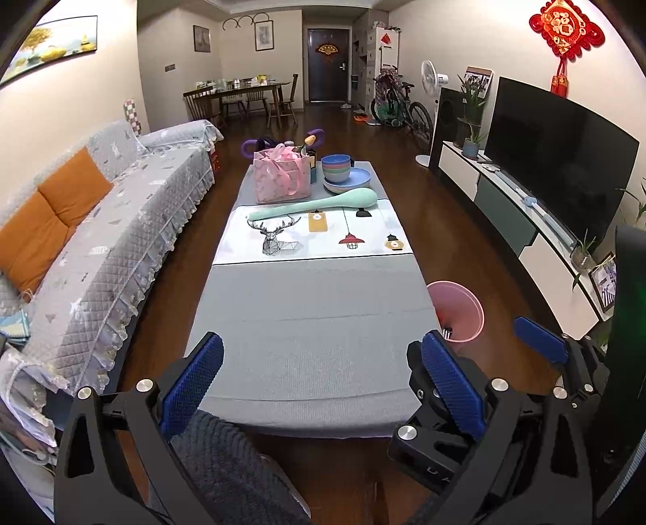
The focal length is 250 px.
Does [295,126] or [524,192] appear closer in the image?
[524,192]

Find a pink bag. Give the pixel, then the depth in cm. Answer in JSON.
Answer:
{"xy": [283, 177], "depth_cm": 79.2}

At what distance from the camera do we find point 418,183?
6.491 ft

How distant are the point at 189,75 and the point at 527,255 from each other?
426.0 centimetres

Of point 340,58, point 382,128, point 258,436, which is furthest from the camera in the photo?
point 340,58

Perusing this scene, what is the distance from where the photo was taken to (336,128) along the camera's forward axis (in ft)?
10.819

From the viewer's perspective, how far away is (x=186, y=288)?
1.132 m

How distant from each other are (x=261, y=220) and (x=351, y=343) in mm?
538

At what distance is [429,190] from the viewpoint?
189.8cm

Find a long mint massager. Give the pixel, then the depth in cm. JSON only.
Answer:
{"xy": [315, 204], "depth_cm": 85.8}

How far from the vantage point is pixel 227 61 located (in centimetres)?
327.1

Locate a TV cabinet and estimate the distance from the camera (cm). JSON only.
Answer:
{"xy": [525, 226], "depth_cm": 97.7}

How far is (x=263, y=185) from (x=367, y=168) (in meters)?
0.559

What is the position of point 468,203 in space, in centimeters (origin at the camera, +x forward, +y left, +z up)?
(169.7, -115.2, 47.9)

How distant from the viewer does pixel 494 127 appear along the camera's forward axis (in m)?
1.210

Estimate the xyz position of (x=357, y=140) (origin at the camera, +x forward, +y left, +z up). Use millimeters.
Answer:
(2869, -440, 1567)

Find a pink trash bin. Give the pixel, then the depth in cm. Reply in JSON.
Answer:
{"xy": [460, 307], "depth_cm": 81.2}

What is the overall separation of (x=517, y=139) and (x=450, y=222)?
777mm

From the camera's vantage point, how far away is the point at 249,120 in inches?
154.12

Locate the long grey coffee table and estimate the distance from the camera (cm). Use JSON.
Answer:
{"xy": [315, 323], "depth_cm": 55.0}

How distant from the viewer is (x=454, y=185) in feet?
6.031

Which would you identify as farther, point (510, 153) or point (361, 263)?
point (510, 153)

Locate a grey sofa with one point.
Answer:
[105, 250]
